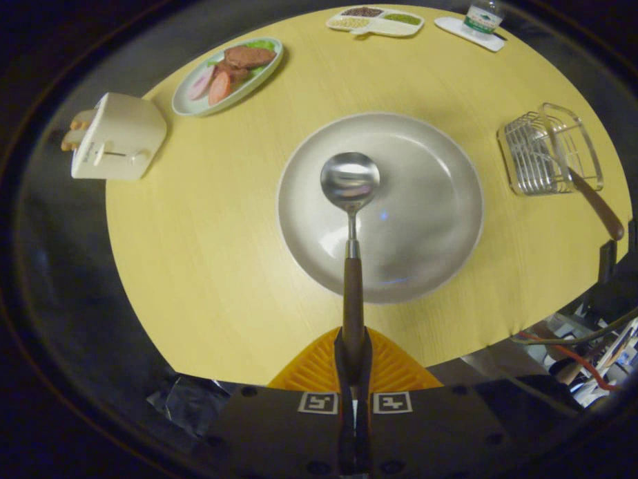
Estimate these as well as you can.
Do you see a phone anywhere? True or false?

False.

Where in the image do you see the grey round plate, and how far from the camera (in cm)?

column 420, row 196, 21 centimetres

